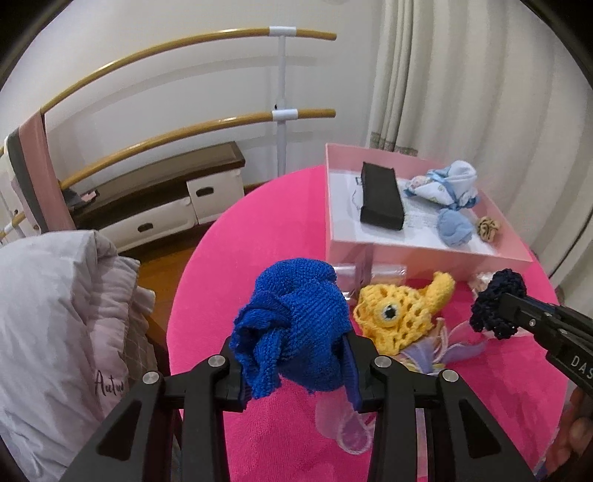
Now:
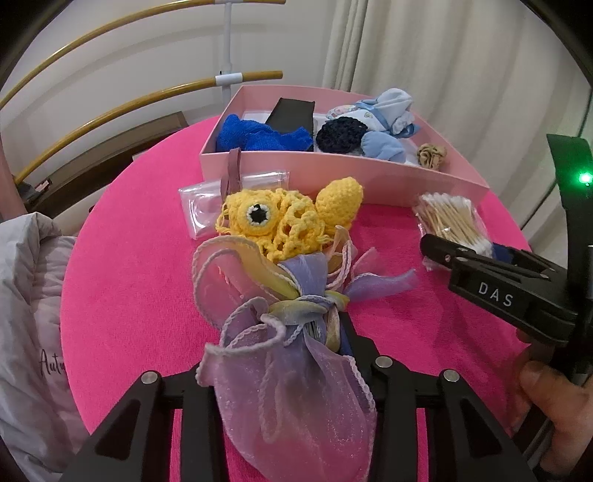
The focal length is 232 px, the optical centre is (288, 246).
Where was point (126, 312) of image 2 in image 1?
hidden
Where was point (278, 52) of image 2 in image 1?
[329, 88]
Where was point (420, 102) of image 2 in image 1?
[464, 144]
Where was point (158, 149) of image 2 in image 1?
[250, 202]
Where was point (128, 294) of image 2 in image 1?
hidden
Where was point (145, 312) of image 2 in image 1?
hidden
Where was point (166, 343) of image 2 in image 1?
hidden
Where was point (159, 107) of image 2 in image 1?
[213, 135]
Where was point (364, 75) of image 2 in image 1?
[410, 115]
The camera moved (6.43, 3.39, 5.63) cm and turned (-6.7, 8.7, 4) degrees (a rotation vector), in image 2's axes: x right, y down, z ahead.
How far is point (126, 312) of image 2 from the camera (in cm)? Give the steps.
Same point in image 1: hidden, so can't triangulate
Depth by eye ≈ 12.6 cm
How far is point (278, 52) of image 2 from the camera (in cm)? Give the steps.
Same point in image 1: (329, 88)
Lens distortion: too large to triangulate
Depth by eye ≈ 101.1 cm
